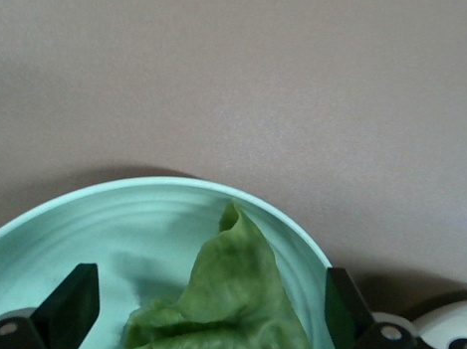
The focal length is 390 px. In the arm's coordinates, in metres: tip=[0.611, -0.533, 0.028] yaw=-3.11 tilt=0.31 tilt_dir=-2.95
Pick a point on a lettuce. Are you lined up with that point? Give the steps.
Lettuce: pixel (225, 295)
Spot straight below the gripper: (212, 283)
Gap right in the image: about 0.006 m
Gap up in the image: about -0.006 m
Image right, in the arm's axes = (cos(yaw), sin(yaw)) = (cos(-3.11), sin(-3.11)) = (-1.000, -0.032)
Image up, in the arm's axes = (-sin(yaw), cos(yaw)) = (0.032, -1.000)
Move = gap right * image right + gap up * image up = 0.006 * (-1.000, -0.032) + (-0.006) * (0.032, -1.000) = (-0.006, 0.006) m
Goal = tip + move = (0.611, -0.533) + (-0.006, 0.006) = (0.605, -0.527) m
Length of the move = sqrt((-0.006)^2 + 0.006^2) = 0.008 m
Lined up (within 0.02 m)? 0.008 < 0.02, so yes
